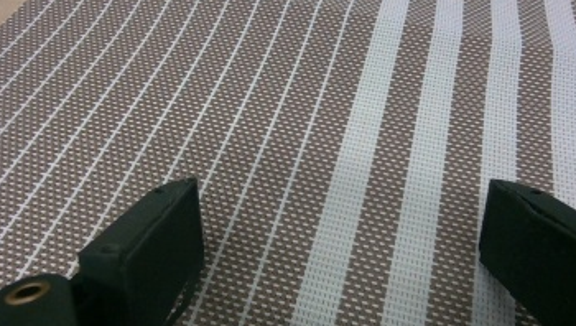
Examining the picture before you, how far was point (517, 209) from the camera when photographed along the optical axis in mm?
72

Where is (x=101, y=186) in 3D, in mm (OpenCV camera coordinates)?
(-59, 8, 116)

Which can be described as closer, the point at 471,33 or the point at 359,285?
the point at 359,285

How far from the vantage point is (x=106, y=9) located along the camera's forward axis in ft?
0.53

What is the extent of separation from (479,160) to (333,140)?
0.05 m

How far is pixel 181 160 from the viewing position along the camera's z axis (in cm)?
12.0

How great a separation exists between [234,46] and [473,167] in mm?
100

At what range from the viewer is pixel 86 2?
6.48 inches

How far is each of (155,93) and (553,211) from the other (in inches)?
5.00

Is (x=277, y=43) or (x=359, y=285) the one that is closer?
(x=359, y=285)

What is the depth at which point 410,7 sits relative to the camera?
0.503 ft

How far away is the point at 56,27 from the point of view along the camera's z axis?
157 mm

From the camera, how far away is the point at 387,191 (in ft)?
0.36

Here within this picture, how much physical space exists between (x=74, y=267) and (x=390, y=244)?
90 millimetres

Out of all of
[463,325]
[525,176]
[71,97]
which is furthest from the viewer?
[71,97]

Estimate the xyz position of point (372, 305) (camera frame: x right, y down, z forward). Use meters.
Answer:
(0.023, 0.038, 0.092)

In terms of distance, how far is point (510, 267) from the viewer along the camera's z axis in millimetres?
73

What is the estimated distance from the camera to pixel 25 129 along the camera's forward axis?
0.13 metres

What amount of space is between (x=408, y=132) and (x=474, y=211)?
0.109 feet

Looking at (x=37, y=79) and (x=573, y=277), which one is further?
(x=37, y=79)

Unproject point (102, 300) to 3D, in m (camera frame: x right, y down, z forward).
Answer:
(-0.031, 0.023, 0.060)

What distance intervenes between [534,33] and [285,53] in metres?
0.10

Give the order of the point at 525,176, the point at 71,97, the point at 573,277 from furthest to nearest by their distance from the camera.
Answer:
the point at 71,97 > the point at 525,176 > the point at 573,277
